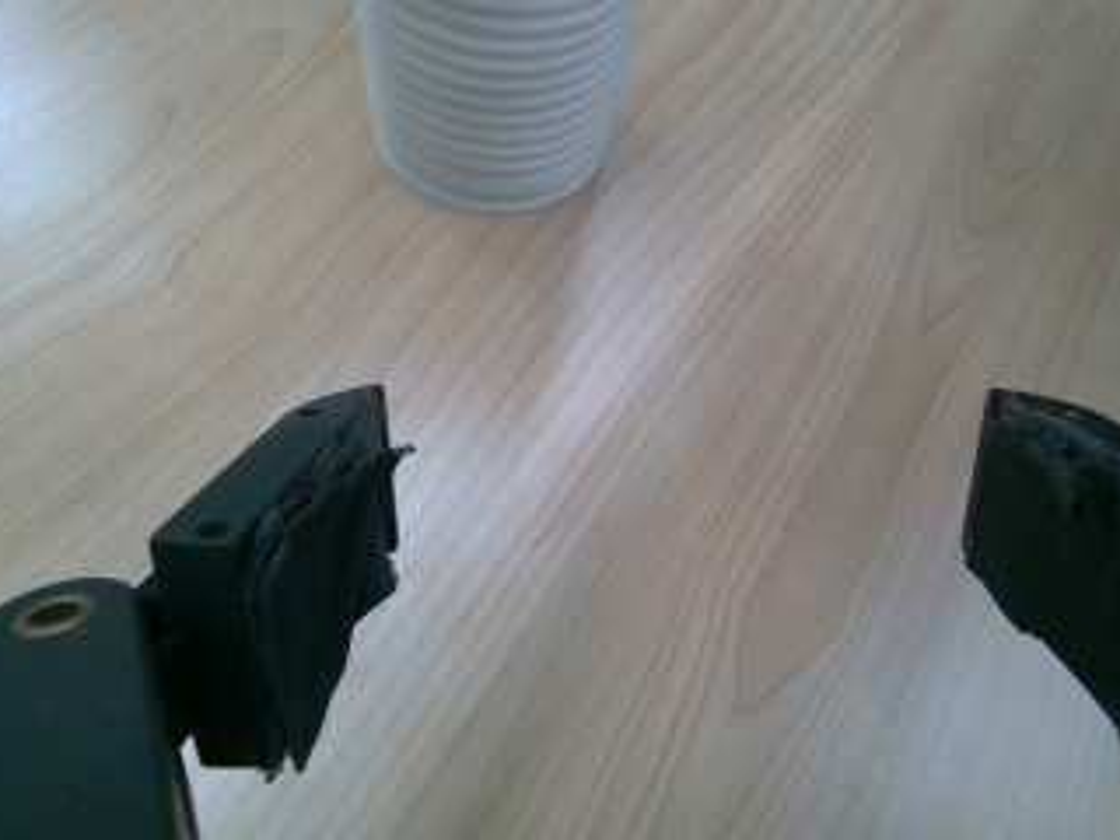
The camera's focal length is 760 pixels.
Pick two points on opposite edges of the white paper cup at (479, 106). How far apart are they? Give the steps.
True size ≈ 6.7 cm
Opposite edges: (372, 106), (617, 106)
Size in pixels = 617 − 372 = 245 px
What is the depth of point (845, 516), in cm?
19.1
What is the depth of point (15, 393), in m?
0.174
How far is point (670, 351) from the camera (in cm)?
20.6
